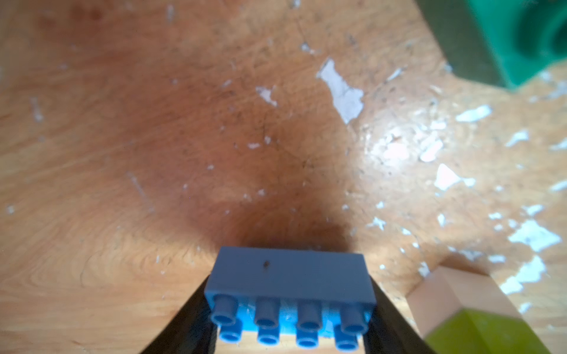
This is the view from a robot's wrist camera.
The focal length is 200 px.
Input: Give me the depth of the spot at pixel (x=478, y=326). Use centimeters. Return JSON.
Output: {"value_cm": 8.4}
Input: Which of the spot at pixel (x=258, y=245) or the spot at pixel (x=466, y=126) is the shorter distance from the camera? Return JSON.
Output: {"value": "spot at pixel (x=466, y=126)"}
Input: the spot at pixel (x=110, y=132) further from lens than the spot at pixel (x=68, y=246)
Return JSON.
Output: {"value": false}
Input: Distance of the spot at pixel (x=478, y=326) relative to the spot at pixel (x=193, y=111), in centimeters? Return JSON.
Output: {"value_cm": 14.0}
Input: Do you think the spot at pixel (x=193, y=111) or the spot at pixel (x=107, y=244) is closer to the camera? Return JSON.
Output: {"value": "spot at pixel (x=193, y=111)"}
